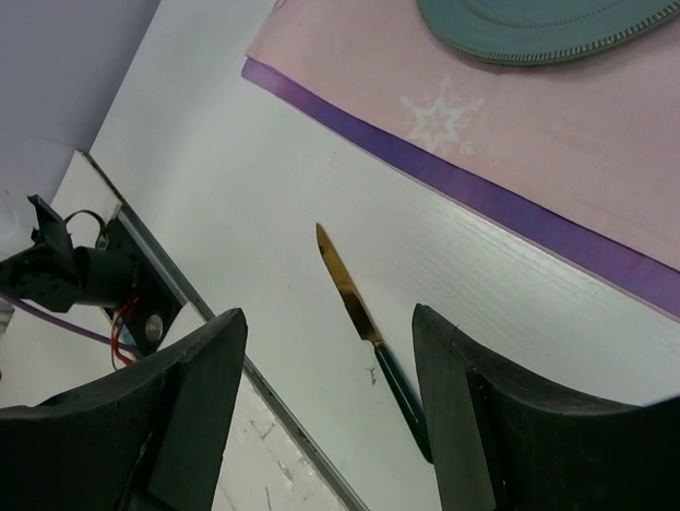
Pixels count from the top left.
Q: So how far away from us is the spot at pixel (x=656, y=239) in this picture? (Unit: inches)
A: 8.6 in
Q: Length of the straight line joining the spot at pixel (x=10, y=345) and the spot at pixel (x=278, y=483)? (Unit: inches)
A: 23.8 in
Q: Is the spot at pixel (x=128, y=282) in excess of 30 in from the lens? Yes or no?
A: no
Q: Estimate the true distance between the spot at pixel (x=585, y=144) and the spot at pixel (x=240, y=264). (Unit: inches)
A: 11.5 in
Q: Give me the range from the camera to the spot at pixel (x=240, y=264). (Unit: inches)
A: 16.0 in
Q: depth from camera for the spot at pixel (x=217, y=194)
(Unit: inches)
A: 17.5 in
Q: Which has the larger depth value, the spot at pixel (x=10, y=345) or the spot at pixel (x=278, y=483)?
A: the spot at pixel (x=10, y=345)
